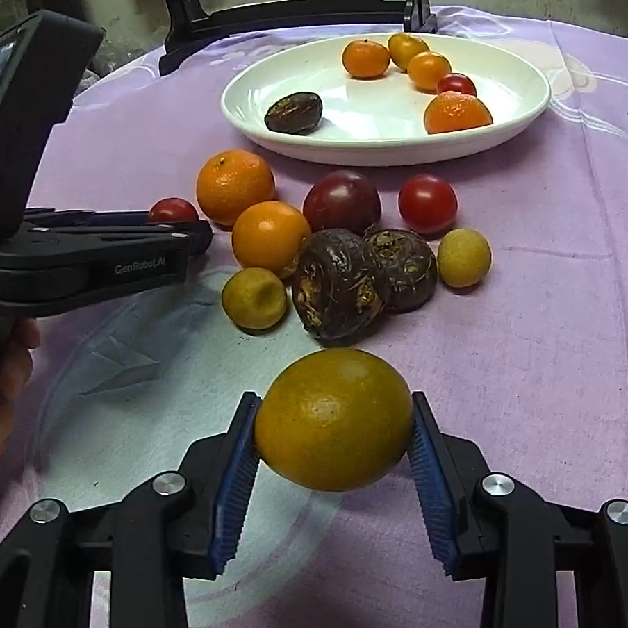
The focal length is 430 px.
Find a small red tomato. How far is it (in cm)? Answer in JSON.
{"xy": [427, 199], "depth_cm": 20.5}
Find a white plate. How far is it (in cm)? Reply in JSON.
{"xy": [373, 124], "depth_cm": 29.4}
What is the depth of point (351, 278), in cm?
15.8
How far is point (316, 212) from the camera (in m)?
0.201
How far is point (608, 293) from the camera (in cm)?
17.5
